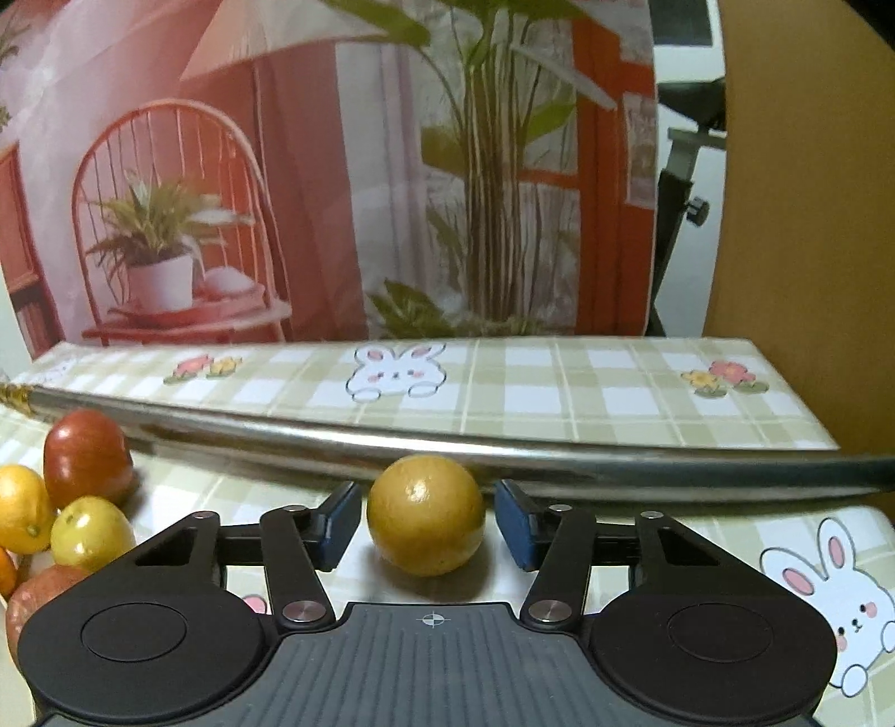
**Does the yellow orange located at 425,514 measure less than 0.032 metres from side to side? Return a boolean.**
false

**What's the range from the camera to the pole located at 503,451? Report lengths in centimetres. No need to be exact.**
18 centimetres

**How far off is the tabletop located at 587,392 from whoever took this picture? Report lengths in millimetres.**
265 millimetres

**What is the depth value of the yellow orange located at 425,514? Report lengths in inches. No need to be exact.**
6 inches

